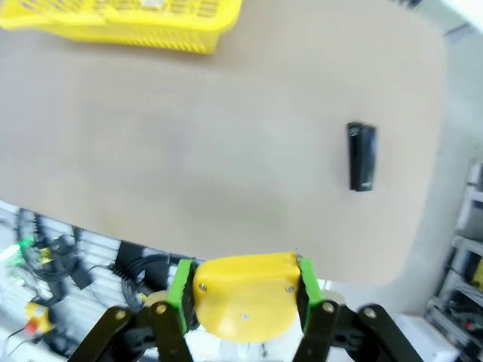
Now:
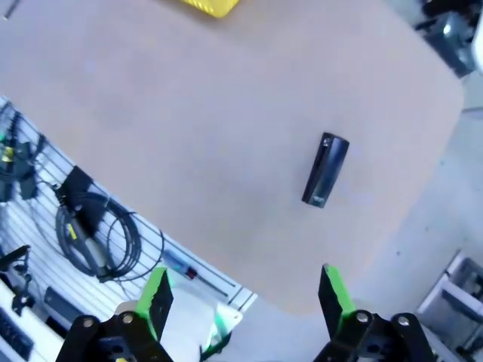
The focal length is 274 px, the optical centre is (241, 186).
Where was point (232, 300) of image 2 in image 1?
hidden
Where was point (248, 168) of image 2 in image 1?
[297, 181]
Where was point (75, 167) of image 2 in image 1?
[121, 240]
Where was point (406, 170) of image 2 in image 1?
[421, 125]
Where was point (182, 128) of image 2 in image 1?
[224, 170]
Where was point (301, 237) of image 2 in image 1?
[360, 219]
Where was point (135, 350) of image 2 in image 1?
on the gripper
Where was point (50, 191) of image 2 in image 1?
[106, 270]
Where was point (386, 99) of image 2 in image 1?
[384, 71]
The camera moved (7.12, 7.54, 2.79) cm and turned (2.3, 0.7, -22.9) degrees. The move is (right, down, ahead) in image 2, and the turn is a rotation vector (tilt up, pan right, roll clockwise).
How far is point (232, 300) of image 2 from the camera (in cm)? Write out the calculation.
In image 1: hidden, so can't triangulate
Estimated depth ≈ 62.2 cm
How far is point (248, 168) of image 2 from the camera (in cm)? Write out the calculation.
In image 1: (297, 181)
Lens distortion: small
Corrected for the turn = (297, 181) rotated by (-2.3, -0.7, 22.9) degrees = (289, 213)
Shift in y = 213 − 168 = 45 px
Pixels from centre = 213 − 186 = 27 px
Depth = (focal length × move down − pixels from centre × move ahead) / shift = (274 × 7.54 − 27 × 2.79) / 45 = (2065.96 − 75.33) / 45 = 1990.63 / 45 = 44.2 cm
